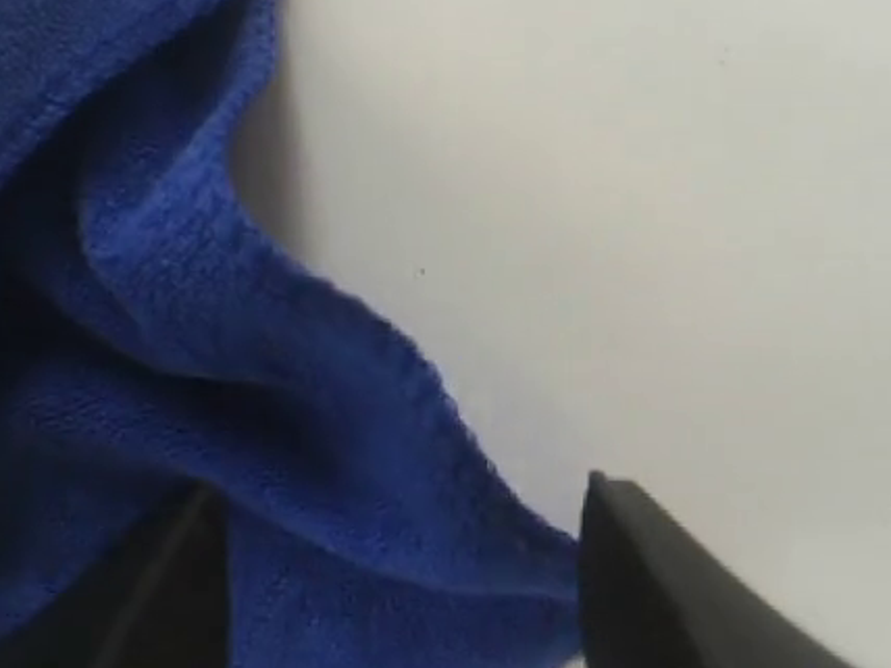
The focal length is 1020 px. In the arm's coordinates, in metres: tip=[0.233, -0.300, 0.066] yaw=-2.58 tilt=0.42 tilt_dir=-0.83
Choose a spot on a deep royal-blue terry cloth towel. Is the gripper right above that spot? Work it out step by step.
Deep royal-blue terry cloth towel: at (13, 315)
Spot straight below the gripper: (414, 517)
Gap right in the picture: about -0.062 m
Gap up in the picture: about 0.029 m
Picture right, in the arm's axes = (cos(yaw), sin(yaw)) = (cos(-2.58), sin(-2.58)) = (-0.846, -0.533)
Picture up, in the arm's axes = (-sin(yaw), cos(yaw)) = (0.533, -0.846)
Move = gap right * picture right + gap up * picture up = -0.062 * (-0.846, -0.533) + 0.029 * (0.533, -0.846) = (0.068, 0.009) m
Target = tip + move = (0.233, -0.300) + (0.068, 0.009) = (0.301, -0.291) m
Distance to move = sqrt(0.068^2 + 0.009^2) = 0.069 m
Lined up (within 0.02 m)? 0.069 >= 0.02, so no
